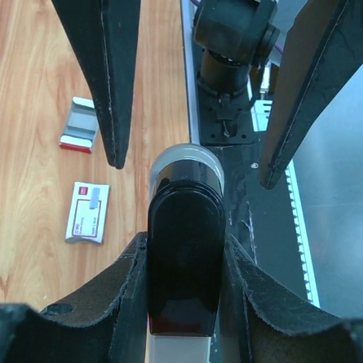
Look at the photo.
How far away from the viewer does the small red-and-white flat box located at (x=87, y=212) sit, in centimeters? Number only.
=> 38.6
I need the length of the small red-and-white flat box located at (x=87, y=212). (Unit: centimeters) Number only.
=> 6.5
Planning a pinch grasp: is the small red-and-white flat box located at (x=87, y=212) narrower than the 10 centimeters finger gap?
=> yes
